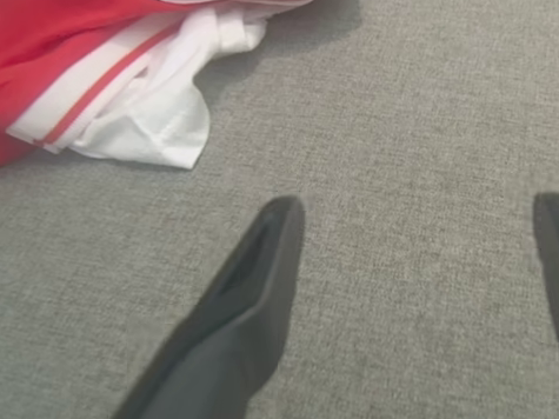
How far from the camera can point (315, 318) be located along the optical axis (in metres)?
0.17

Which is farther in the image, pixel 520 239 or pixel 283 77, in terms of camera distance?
pixel 283 77

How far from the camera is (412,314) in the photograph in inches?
6.62

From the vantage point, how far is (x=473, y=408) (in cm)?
14.9

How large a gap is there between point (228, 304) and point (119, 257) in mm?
127

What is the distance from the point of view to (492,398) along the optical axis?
149mm

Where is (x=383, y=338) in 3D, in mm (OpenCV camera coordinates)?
(30, 37, 166)

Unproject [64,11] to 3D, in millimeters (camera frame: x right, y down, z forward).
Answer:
(-78, -74, 235)

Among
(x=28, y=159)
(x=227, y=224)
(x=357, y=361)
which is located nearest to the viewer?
(x=357, y=361)

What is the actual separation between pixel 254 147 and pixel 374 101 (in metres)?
0.05

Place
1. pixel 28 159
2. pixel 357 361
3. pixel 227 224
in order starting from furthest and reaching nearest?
pixel 28 159
pixel 227 224
pixel 357 361

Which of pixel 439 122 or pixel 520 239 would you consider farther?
pixel 439 122

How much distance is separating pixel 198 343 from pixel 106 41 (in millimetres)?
184

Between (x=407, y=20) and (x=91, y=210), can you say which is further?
(x=407, y=20)

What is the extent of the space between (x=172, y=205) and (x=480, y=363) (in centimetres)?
11.6

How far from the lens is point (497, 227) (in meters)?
0.18

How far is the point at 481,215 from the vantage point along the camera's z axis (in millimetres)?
183

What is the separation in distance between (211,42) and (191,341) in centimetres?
17.5

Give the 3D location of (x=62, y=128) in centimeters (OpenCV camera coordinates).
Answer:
(-7.3, -2.8, 22.3)

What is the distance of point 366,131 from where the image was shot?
0.715 ft

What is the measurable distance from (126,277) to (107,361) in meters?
0.03

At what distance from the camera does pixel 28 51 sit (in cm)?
23.2

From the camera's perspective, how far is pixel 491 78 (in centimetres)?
22.6
